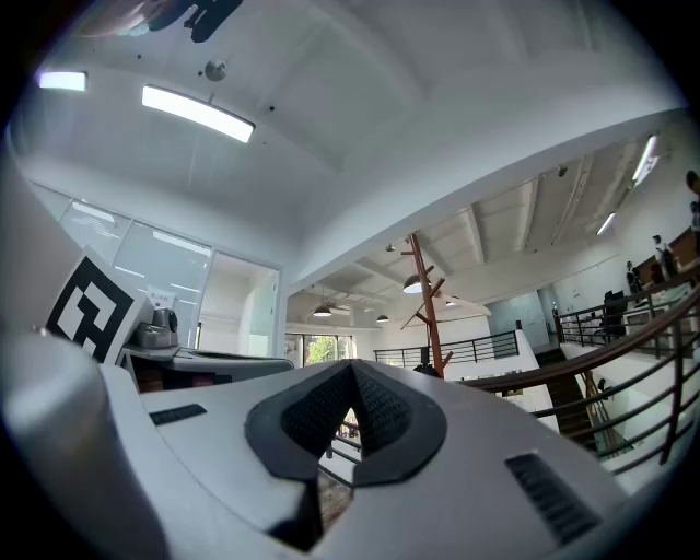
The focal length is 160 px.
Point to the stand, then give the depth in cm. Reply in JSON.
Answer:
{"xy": [426, 294], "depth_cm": 66.9}

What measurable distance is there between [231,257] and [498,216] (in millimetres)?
5429

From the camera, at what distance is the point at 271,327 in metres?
2.128

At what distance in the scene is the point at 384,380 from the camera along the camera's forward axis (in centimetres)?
7.8

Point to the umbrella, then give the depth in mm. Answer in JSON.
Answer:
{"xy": [428, 370], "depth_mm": 535}

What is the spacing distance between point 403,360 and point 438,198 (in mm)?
6974

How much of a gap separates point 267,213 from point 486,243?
554.8 centimetres

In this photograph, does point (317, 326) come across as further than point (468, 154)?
Yes

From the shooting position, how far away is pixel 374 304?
7.004 meters

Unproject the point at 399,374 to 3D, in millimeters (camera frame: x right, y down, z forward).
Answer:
(26, 52, 81)

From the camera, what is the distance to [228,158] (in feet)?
6.121

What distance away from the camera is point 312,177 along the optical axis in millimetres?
2403

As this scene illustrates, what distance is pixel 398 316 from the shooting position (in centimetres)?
678.4

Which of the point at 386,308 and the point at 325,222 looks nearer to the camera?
the point at 325,222

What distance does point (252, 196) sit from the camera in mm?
2449

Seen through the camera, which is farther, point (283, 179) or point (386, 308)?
point (386, 308)

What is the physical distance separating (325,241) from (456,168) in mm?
1636

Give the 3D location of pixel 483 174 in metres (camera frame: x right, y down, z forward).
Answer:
(0.924, -0.730, 0.858)

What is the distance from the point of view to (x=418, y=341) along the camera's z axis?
20.276 feet
